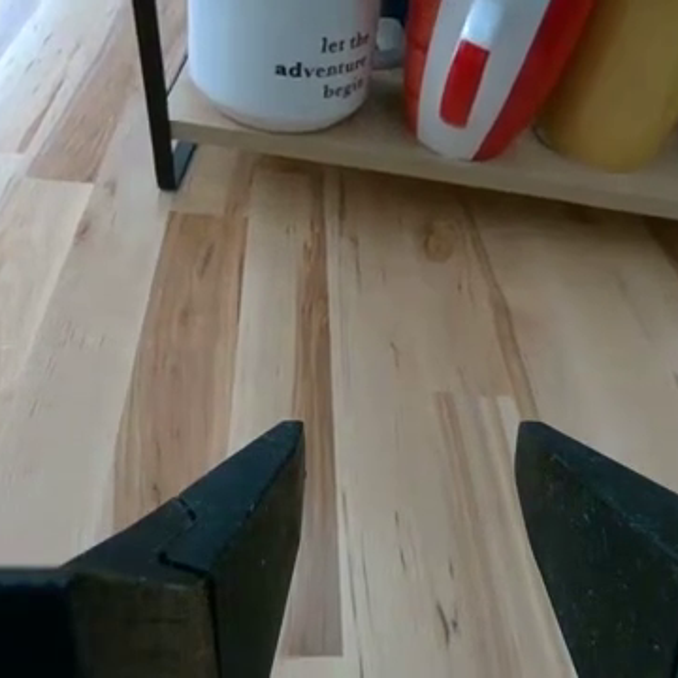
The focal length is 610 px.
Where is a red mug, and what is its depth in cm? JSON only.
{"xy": [486, 46], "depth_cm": 27.1}
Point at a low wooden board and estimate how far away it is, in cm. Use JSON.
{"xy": [667, 191], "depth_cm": 36.1}
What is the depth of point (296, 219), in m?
0.356
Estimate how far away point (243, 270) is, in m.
0.320
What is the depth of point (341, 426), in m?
0.267
